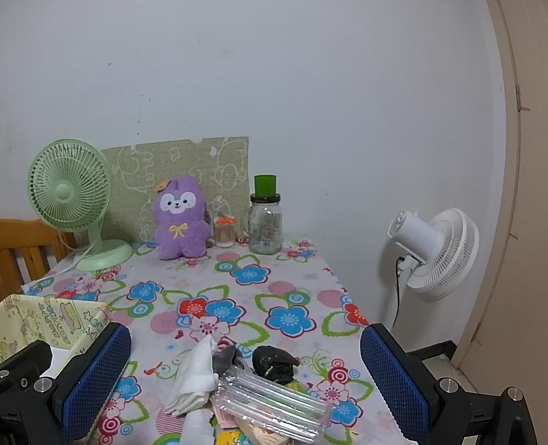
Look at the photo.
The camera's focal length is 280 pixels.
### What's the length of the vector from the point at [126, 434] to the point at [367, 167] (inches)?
33.3 inches

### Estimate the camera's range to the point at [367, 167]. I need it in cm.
80.3 centimetres

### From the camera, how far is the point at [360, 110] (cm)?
75.1 centimetres

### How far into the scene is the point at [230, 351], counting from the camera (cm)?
26.5 centimetres

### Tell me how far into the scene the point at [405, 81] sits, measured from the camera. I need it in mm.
743 millimetres

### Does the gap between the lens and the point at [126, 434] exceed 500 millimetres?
No

